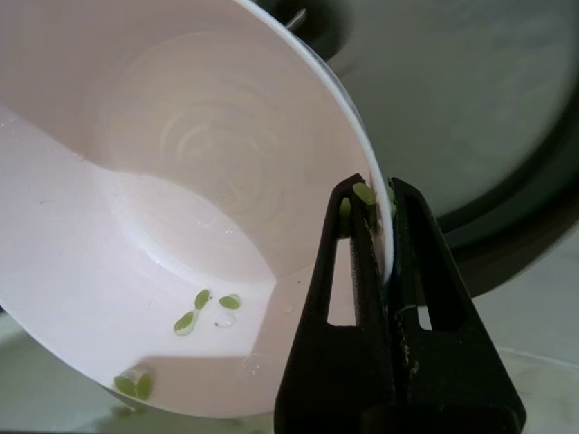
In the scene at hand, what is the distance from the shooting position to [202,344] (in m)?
0.198

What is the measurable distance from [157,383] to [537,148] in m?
0.184

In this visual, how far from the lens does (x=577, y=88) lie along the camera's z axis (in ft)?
0.527

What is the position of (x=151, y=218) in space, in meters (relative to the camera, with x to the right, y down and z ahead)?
(-0.061, 0.001, 0.208)

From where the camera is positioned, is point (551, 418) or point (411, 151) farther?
point (551, 418)

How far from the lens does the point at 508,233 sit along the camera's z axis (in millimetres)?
200

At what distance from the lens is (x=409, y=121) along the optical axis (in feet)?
0.648

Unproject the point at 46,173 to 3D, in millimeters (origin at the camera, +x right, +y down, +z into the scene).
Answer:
(-97, -18, 190)

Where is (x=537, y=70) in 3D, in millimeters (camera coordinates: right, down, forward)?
(98, -58, 167)

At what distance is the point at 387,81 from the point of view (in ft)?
0.626

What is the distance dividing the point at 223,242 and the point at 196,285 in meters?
0.025

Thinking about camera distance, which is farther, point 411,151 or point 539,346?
point 539,346

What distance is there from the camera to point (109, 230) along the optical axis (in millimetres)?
206

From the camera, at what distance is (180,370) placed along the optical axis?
19.0cm

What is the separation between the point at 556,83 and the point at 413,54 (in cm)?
5.8

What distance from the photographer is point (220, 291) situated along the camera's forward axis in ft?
0.688

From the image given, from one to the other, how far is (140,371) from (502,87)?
188mm

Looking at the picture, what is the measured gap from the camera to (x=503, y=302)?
447 mm

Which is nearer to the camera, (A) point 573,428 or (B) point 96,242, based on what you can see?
(B) point 96,242
